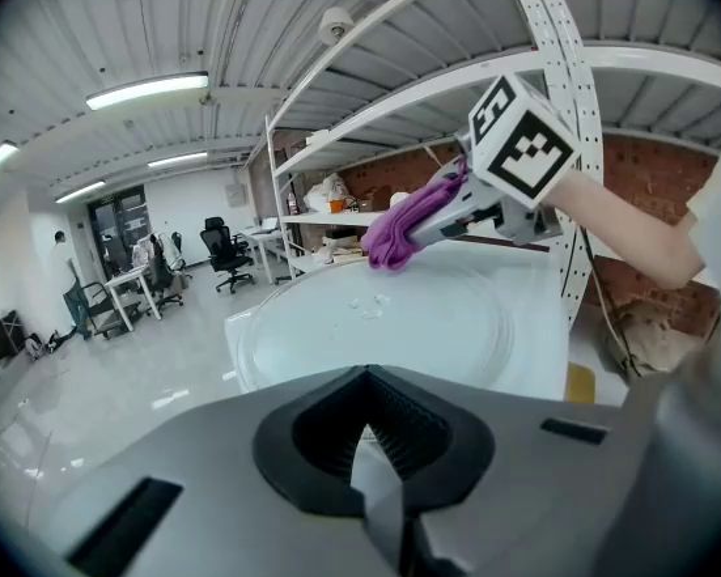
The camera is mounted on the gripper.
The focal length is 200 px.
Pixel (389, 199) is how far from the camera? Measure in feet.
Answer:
3.0
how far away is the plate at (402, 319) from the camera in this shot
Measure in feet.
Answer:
0.5
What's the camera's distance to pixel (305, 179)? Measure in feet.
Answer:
7.8
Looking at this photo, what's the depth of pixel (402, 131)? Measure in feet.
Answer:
2.8
